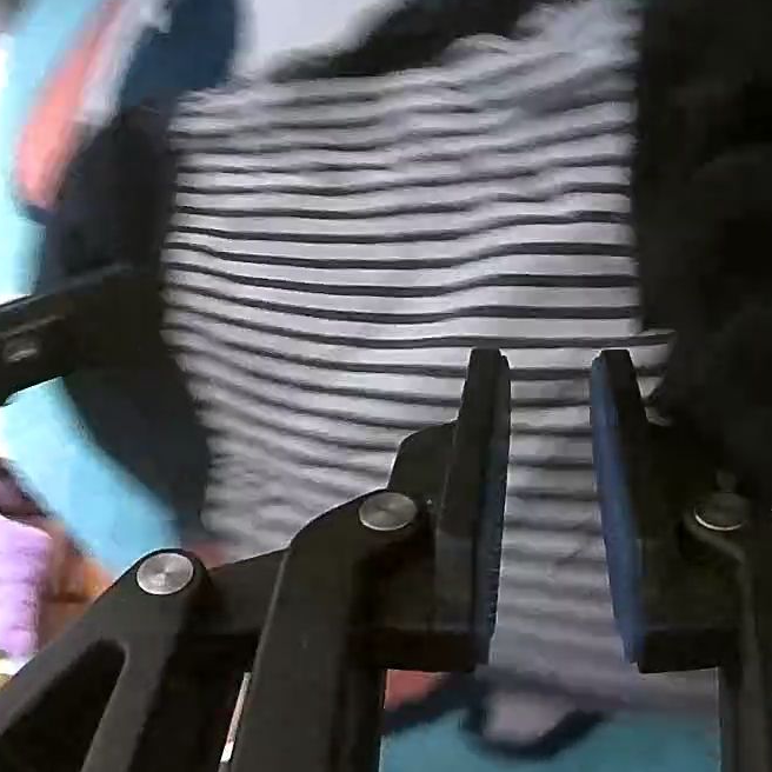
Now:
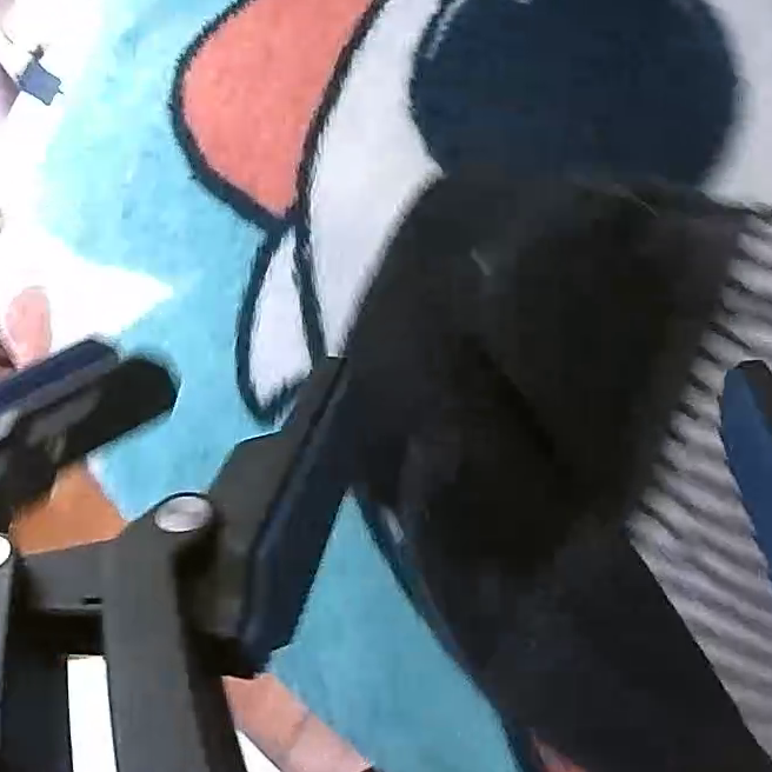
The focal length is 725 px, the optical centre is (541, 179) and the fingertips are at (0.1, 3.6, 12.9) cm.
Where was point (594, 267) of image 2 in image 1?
[107, 161]
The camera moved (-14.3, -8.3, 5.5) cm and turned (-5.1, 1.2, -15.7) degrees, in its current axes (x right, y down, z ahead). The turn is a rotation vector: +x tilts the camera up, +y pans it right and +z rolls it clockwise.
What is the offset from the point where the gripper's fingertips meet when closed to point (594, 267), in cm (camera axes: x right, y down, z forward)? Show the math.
Match in image 1: (107, 161)
Lens distortion: too large to triangulate
Depth by eye ≈ 15.1 cm
Right of the camera = (x − centre x) × depth ÷ focal length = (594 − 541) × 15.1 ÷ 725 = 1.1 cm
Down from the camera = (y − centre y) × depth ÷ focal length = (267 − 179) × 15.1 ÷ 725 = 1.8 cm
From the fingertips = (right, down, depth) − fingertips = (1.1, 1.8, 15.1) − (0.1, 3.6, 12.9) = (1.0, -1.8, 2.2) cm
Between the fingers? no
